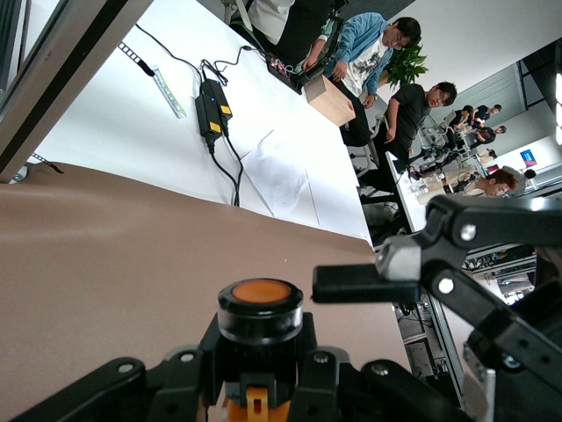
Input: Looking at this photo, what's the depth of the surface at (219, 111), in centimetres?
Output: About 84 centimetres.
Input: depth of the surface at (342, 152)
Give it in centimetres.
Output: 142 centimetres, roughly.
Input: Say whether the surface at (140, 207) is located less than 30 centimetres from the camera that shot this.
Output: Nope.
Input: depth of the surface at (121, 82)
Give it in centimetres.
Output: The camera is 67 centimetres from the surface at (121, 82).
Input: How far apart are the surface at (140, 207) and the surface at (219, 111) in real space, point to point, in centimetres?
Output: approx 36 centimetres
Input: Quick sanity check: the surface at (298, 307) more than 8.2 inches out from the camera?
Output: Nope.
